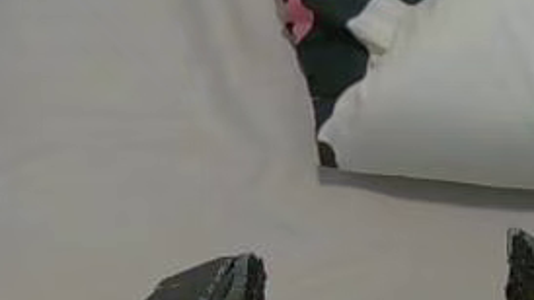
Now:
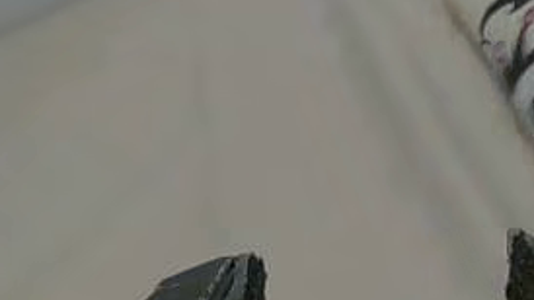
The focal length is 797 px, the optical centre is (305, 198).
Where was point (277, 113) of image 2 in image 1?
out of view
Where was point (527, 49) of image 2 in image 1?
out of view
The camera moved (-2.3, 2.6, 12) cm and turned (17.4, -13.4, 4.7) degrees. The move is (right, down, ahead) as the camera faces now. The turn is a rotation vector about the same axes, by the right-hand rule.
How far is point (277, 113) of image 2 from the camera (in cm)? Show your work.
Match in image 1: out of view, so can't triangulate
Depth ≈ 49.3 cm
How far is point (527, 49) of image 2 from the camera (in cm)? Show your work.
Match in image 1: out of view, so can't triangulate
Depth ≈ 37.2 cm
